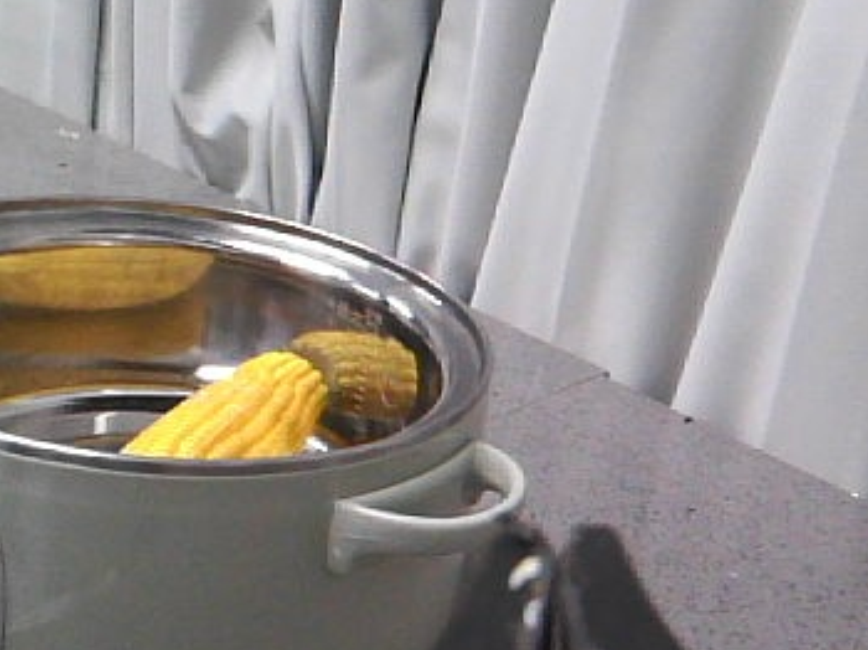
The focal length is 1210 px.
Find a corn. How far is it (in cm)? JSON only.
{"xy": [117, 274], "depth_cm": 53.6}
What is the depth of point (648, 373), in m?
0.825
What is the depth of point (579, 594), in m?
0.096
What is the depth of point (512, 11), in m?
0.832
